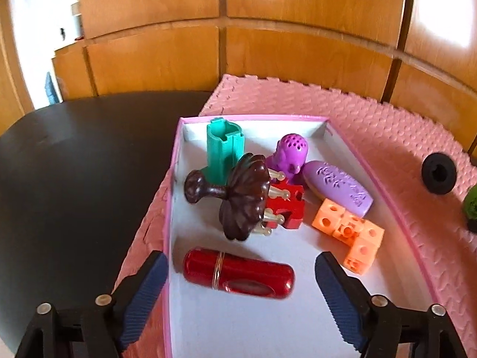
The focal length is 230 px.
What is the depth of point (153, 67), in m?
0.45
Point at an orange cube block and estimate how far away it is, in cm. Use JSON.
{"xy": [327, 220], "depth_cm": 17.6}
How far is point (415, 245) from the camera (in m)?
0.14
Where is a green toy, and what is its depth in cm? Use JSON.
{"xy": [224, 162], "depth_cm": 18.6}
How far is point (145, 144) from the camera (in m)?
0.30
